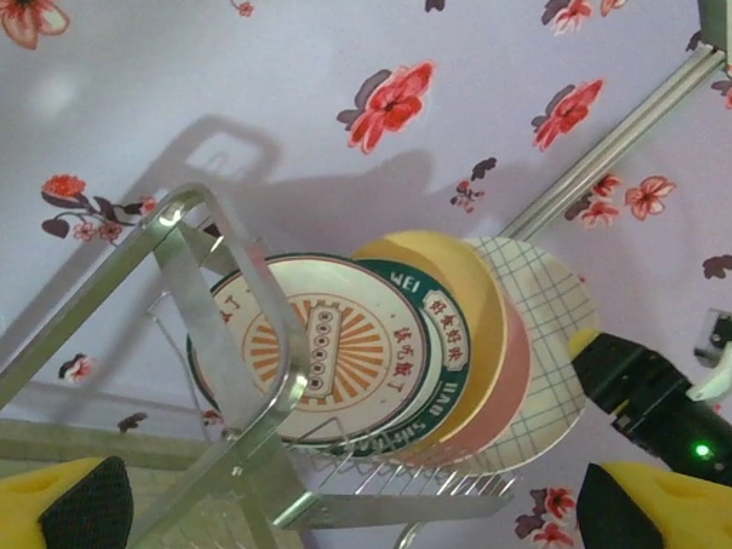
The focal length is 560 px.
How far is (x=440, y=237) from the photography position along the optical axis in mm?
506

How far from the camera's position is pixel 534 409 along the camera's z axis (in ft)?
1.69

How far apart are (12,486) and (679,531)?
88mm

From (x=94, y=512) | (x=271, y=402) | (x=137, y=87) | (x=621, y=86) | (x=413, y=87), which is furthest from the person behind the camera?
(x=621, y=86)

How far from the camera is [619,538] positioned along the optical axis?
83mm

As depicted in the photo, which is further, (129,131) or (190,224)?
(129,131)

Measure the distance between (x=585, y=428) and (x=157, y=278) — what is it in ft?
1.93

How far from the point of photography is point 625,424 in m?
0.45

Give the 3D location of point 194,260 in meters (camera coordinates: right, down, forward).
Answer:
(-0.125, -0.010, 0.405)

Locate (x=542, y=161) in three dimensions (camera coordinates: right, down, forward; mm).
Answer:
(256, -163, 817)

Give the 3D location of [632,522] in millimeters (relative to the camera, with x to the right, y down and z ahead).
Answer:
(37, 35, 79)

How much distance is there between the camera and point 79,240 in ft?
1.71

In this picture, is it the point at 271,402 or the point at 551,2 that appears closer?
the point at 271,402

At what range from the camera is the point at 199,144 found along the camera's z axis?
1.708 feet

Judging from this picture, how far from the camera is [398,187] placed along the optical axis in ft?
2.30

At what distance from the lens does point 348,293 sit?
464 millimetres

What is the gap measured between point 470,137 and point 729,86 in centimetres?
41.4

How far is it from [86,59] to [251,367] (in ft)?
0.88

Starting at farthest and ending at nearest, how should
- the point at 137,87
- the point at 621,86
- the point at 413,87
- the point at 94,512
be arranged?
the point at 621,86
the point at 413,87
the point at 137,87
the point at 94,512

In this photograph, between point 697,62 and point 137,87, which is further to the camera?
point 697,62

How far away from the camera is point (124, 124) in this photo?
1.542 ft

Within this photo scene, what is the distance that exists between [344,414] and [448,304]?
149mm

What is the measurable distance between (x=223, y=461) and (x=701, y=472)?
0.35 m
